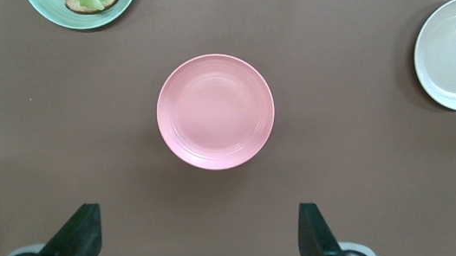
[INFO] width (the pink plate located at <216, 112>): 0.196m
